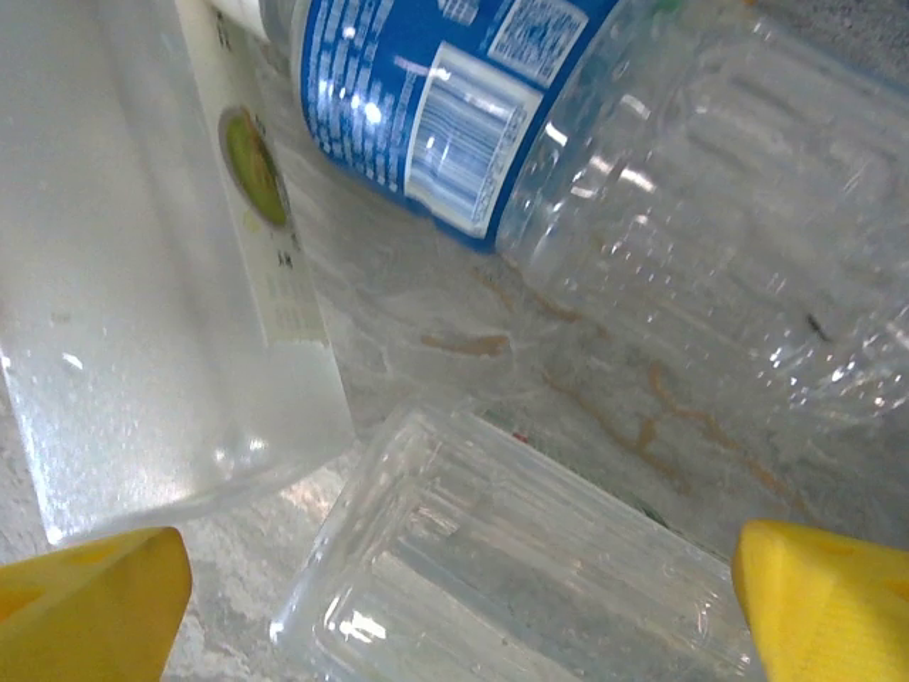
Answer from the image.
Would the left arm have the shorter reach to the frosted square bottle located at x=144, y=283, if arms stood at the photo's left and right edges?
=> Yes
If the arm carries something sideways from the frosted square bottle located at x=144, y=283 to the blue-labelled bottle located at x=568, y=115, which direction does it move across the picture, left or right?
=> Right
